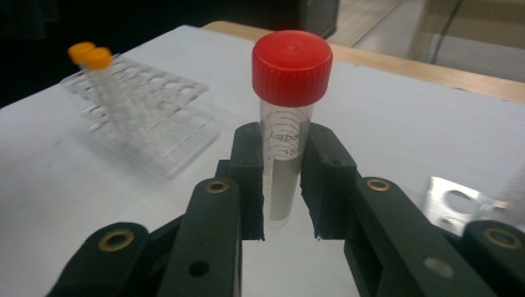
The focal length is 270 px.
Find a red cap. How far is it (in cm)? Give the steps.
Pixel: (292, 52)
Edges: (253, 69), (329, 69)
Apparent size = 329 - 253 = 76 px
Real size ~ 1.9 cm
Depth = focal length * real size / apparent size = 270 * 1.9 / 76 = 6.8 cm
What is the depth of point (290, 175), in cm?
9.6
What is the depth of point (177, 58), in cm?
49.0
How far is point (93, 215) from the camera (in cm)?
25.9
